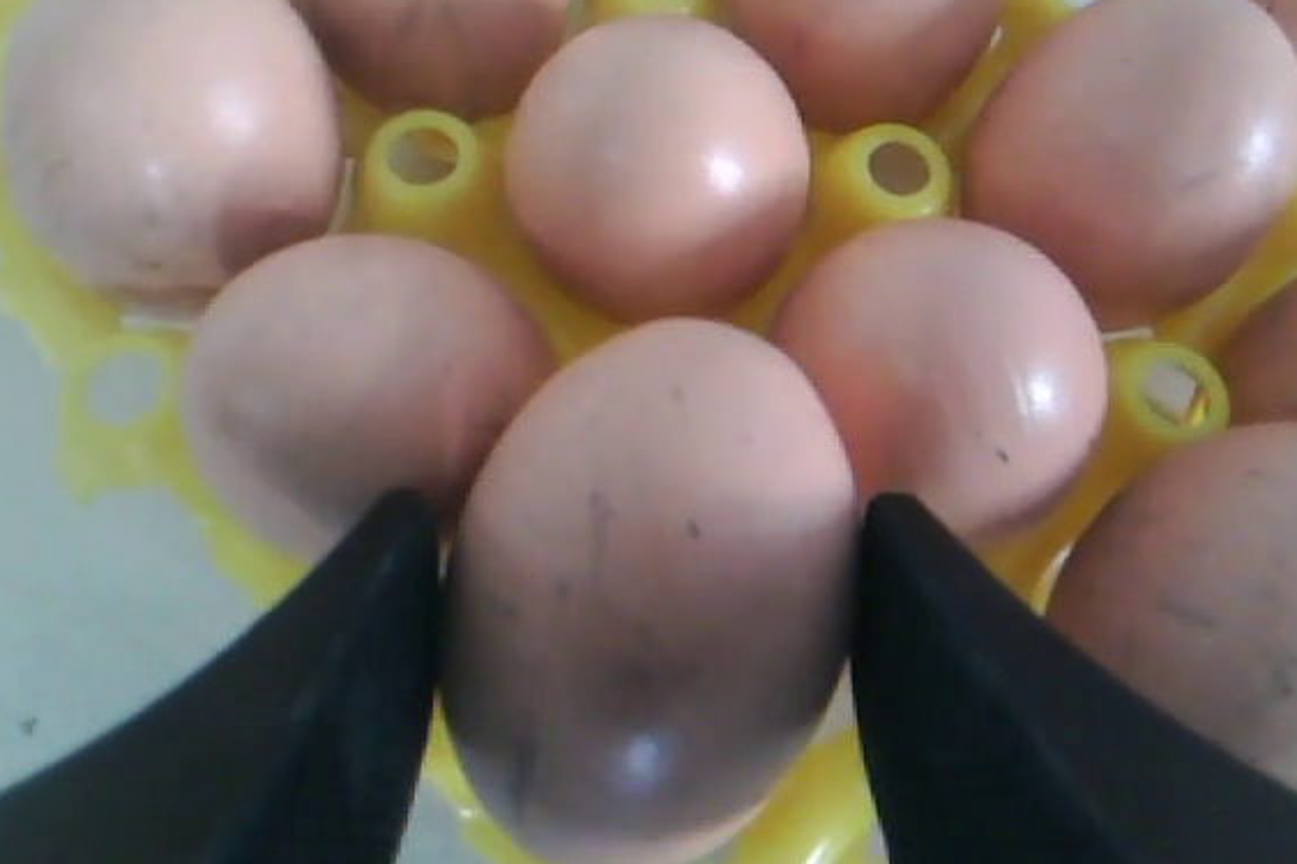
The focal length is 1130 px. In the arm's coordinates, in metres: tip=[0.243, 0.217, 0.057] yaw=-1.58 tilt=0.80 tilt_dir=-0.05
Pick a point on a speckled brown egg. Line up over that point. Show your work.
Speckled brown egg: pixel (650, 597)
Going straight down, the gripper lands at: (648, 573)
Gap right in the picture: about -0.002 m
Gap up in the picture: about -0.006 m
Picture right, in the arm's axes = (cos(yaw), sin(yaw)) = (cos(-1.58), sin(-1.58)) = (-0.009, -1.000)
Picture up, in the arm's axes = (-sin(yaw), cos(yaw)) = (1.000, -0.009)
Move = gap right * picture right + gap up * picture up = -0.002 * (-0.009, -1.000) + (-0.006) * (1.000, -0.009) = (-0.006, 0.002) m
Target = tip + move = (0.243, 0.217) + (-0.006, 0.002) = (0.237, 0.219) m
Distance to move = sqrt((-0.006)^2 + 0.002^2) = 0.006 m
Lined up to begin with (within 0.02 m)? 0.006 < 0.02, so yes
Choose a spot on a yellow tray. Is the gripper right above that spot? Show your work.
Yellow tray: pixel (84, 390)
Going straight down, the gripper lands at: (648, 573)
Gap right in the picture: about -0.072 m
Gap up in the picture: about 0.026 m
Picture right, in the arm's axes = (cos(yaw), sin(yaw)) = (cos(-1.58), sin(-1.58)) = (-0.009, -1.000)
Picture up, in the arm's axes = (-sin(yaw), cos(yaw)) = (1.000, -0.009)
Move = gap right * picture right + gap up * picture up = -0.072 * (-0.009, -1.000) + 0.026 * (1.000, -0.009) = (0.027, 0.072) m
Target = tip + move = (0.243, 0.217) + (0.027, 0.072) = (0.270, 0.289) m
Distance to move = sqrt(0.027^2 + 0.072^2) = 0.077 m
Lined up (within 0.02 m)? 0.077 >= 0.02, so no
